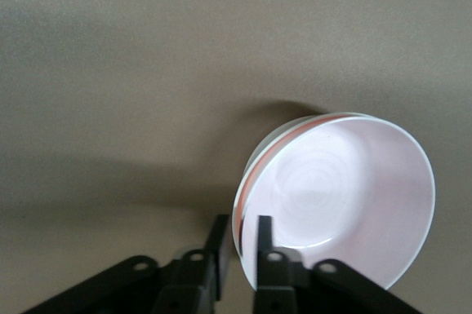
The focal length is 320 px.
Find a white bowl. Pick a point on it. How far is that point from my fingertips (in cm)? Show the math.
Where the fingertips would meet: at (244, 247), depth ≈ 16.4 cm
White bowl: at (341, 181), depth ≈ 19.5 cm
Ahead = object depth - fingertip depth = 19.5 - 16.4 = 3.1 cm
Right of the fingertips ≈ 5.8 cm
Down from the fingertips ≈ -2.9 cm
Straight-line distance = √(ahead² + right² + down²) = √(3.1² + 5.8² + (-2.9)²) = 7.2 cm
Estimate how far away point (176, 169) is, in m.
0.190
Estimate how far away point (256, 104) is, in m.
0.191
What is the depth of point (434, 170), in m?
0.228
